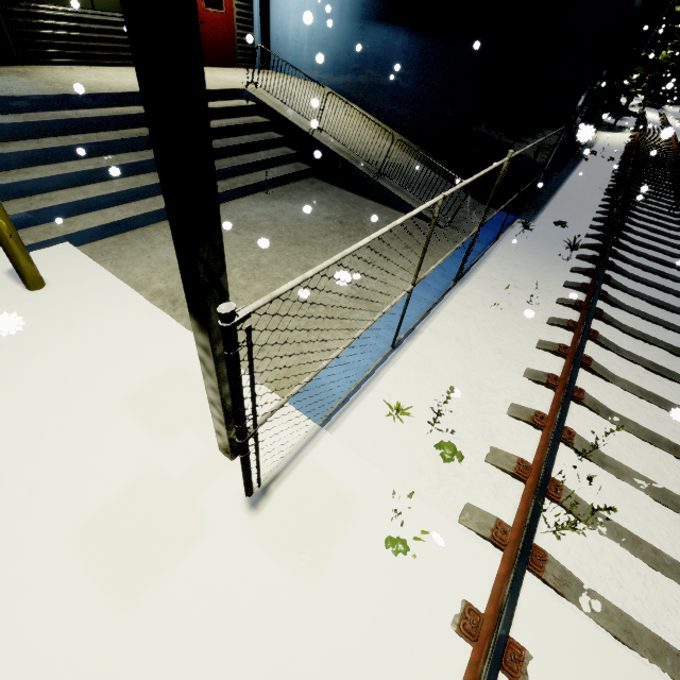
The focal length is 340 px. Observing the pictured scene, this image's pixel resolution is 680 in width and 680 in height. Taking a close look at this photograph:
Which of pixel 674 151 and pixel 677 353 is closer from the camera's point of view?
pixel 677 353

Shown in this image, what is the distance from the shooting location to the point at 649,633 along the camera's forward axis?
8.55ft

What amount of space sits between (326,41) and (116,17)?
18.7ft

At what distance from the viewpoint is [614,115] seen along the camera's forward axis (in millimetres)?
26344

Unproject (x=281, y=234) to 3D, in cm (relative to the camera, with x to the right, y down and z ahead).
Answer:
(-115, -205, 661)

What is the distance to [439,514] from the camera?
300 centimetres

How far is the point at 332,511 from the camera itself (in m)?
2.89

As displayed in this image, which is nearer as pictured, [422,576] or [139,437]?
[422,576]

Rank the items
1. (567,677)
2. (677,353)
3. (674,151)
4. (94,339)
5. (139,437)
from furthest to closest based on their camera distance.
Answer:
(674,151) → (677,353) → (94,339) → (139,437) → (567,677)

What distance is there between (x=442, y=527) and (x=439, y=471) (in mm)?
622

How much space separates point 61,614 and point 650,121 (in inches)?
1846

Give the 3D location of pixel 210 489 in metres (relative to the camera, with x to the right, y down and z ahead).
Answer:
(-1.10, 1.27, 2.90)

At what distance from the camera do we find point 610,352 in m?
5.11

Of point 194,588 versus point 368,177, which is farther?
point 368,177

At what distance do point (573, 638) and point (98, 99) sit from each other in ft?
34.1

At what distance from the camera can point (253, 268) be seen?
564 centimetres

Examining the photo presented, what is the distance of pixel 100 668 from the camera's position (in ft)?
6.77

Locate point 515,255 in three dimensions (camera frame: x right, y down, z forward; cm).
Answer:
(381, -183, 737)

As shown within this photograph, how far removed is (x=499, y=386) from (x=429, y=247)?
3693 millimetres

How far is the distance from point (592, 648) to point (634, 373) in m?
3.82

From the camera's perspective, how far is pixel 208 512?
2762mm

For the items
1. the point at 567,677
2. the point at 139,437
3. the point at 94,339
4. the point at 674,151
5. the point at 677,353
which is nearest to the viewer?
the point at 567,677

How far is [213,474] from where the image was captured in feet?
9.80
